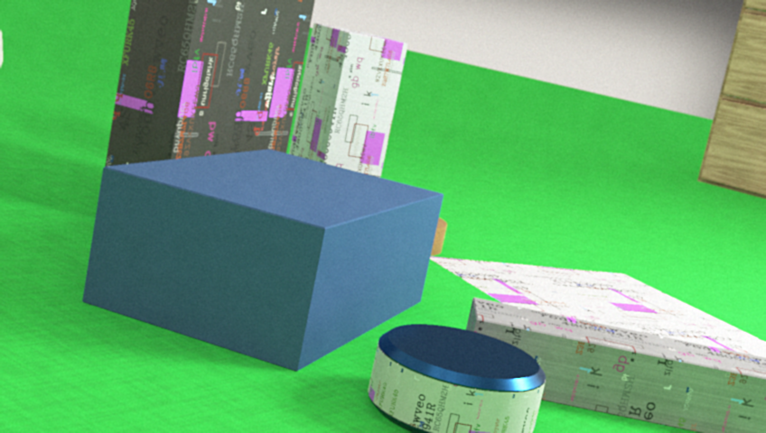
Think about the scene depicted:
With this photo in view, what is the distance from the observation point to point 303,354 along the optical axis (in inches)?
22.58

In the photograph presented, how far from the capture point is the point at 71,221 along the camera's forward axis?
789mm

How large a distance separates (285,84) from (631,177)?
1086 mm

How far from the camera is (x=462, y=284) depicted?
2.758ft

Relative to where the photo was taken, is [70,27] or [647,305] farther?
[70,27]

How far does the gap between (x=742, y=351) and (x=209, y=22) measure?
1.508 ft

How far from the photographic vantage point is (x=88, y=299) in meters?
0.61

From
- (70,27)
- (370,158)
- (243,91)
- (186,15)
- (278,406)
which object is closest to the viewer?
(278,406)

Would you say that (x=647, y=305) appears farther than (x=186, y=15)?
Yes

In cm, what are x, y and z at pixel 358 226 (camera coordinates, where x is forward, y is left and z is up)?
(60.2, 1.4, -0.6)

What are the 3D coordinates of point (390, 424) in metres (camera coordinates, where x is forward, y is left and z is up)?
(0.526, -0.004, -0.100)

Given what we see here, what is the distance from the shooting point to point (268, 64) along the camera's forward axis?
2.895 feet

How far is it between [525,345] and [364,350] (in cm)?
9.3

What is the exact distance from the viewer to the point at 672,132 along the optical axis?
348.5 centimetres

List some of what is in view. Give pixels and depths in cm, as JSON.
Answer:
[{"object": "can", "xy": [454, 382], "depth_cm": 50.7}]

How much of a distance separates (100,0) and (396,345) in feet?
13.97

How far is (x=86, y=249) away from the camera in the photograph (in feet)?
2.37

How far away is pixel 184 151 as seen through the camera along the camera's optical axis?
2.663 ft
